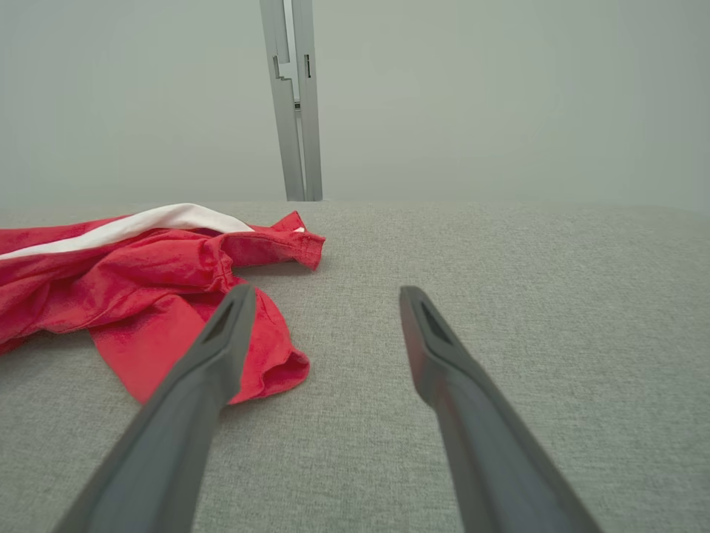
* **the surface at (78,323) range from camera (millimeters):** 217
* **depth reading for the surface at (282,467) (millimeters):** 174
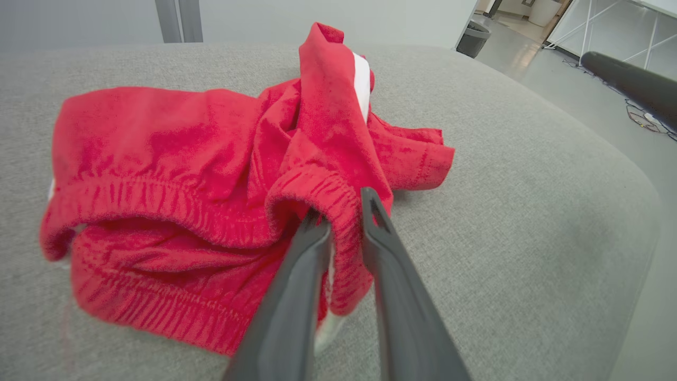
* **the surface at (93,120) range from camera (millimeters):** 115
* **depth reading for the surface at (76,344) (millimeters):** 91
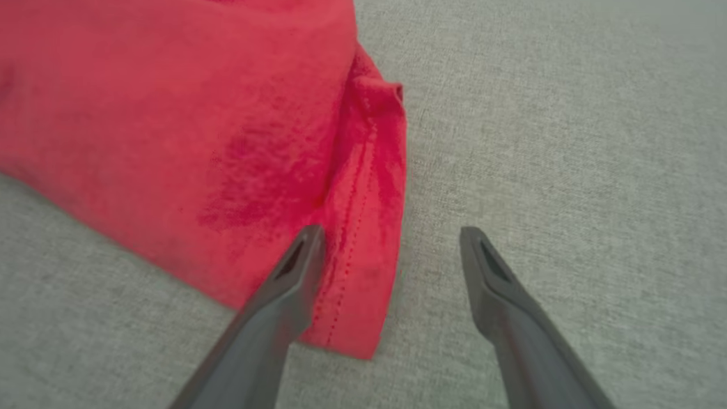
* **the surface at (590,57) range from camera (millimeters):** 186
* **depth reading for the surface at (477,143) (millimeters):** 144
